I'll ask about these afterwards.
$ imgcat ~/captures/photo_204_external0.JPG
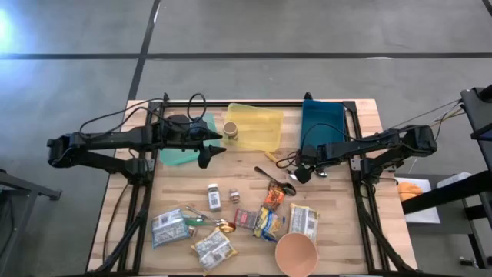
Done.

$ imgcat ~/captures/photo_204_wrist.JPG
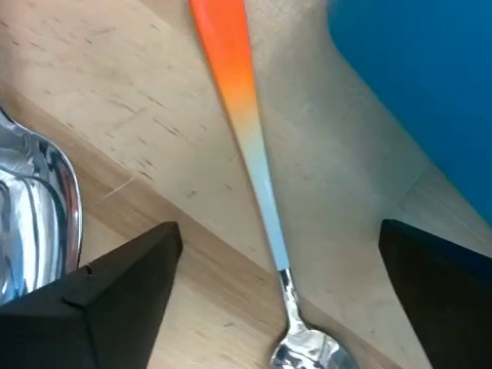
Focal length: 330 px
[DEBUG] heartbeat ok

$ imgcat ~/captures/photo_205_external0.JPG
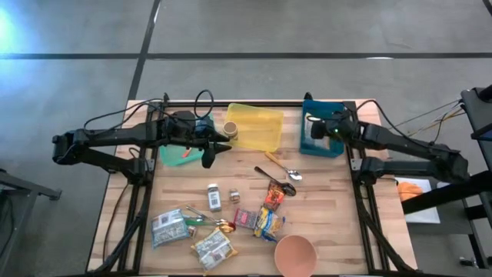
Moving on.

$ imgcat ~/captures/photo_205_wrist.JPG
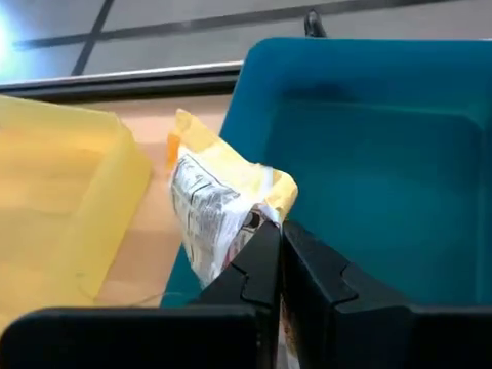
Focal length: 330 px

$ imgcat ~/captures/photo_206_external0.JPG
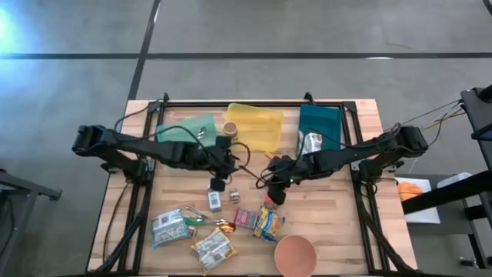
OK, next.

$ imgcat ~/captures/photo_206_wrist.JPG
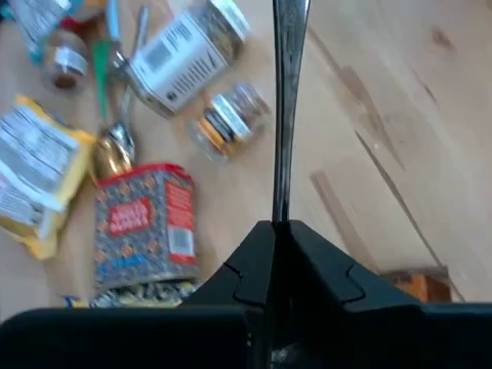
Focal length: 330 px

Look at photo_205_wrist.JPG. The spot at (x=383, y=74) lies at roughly 256 mm from the camera.
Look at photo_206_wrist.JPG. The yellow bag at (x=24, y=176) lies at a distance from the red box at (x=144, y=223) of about 144 mm.
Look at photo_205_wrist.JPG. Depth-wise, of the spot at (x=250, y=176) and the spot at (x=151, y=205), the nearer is the spot at (x=250, y=176).
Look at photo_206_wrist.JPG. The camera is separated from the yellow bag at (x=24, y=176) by 296 mm.
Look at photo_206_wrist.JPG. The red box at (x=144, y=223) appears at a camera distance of 231 mm.
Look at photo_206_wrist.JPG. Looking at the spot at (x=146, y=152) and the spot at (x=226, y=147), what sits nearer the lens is the spot at (x=226, y=147).
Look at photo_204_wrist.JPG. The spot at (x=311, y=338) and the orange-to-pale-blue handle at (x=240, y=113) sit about 77 mm from each other.
